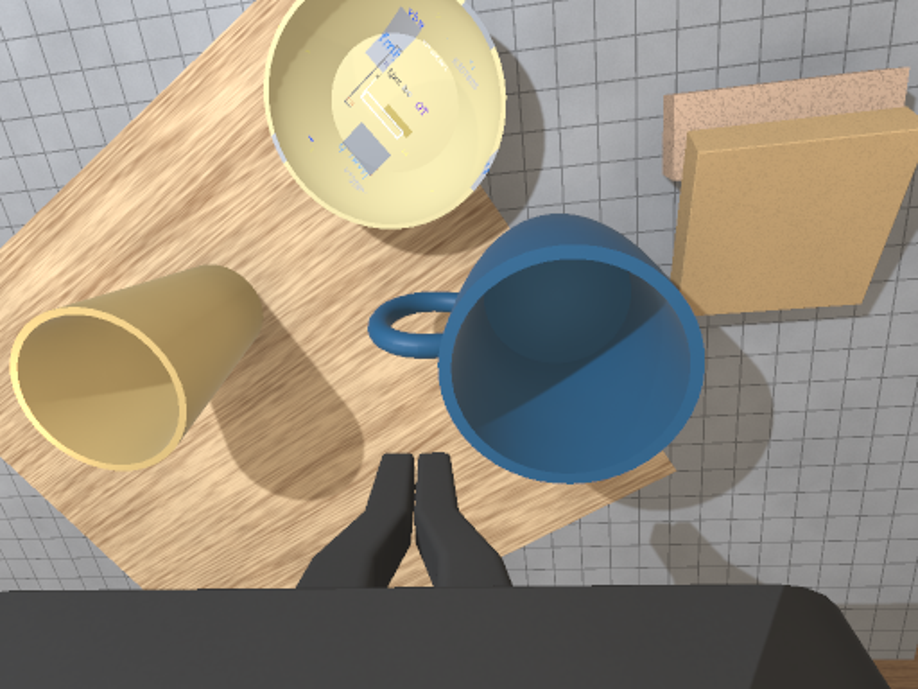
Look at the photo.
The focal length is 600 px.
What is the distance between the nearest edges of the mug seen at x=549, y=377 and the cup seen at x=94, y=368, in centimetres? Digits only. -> 7
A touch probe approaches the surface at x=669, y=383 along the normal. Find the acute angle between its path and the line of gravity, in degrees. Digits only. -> 89
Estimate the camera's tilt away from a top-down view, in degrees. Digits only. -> 23
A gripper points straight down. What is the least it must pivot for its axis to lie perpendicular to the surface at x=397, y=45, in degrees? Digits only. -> 0
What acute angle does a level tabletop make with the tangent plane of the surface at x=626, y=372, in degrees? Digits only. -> 85
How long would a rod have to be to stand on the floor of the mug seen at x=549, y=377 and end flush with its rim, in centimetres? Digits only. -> 9
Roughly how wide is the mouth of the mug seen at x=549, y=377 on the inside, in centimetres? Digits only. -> 9
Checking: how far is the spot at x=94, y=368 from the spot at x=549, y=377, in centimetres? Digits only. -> 21
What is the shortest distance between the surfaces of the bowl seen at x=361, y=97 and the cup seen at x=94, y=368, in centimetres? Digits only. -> 7
